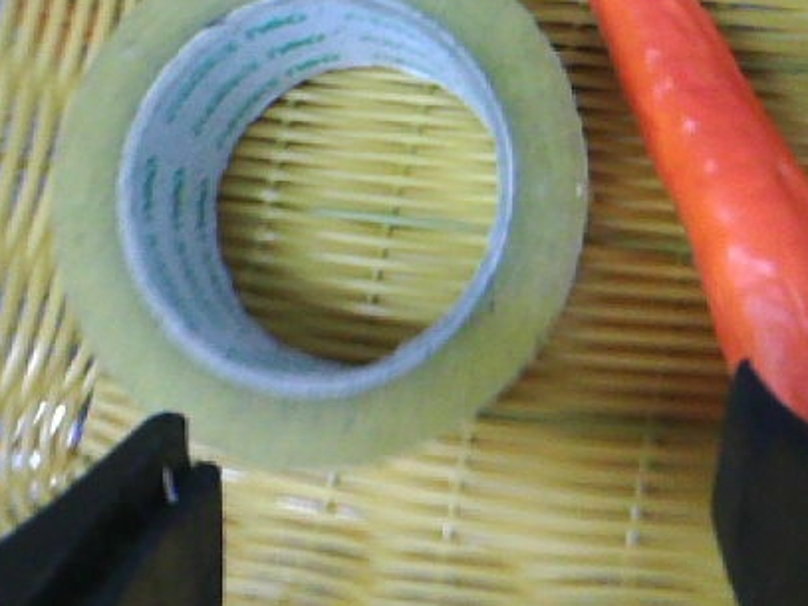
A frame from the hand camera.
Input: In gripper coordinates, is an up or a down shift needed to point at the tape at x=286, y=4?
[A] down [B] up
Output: B
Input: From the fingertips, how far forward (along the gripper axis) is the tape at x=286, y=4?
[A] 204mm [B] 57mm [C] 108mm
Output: C
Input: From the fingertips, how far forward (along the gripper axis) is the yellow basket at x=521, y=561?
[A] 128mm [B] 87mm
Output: B
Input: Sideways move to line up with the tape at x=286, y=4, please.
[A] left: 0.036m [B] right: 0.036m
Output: A
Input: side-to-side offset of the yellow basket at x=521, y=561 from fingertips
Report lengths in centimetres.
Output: right: 1.5cm
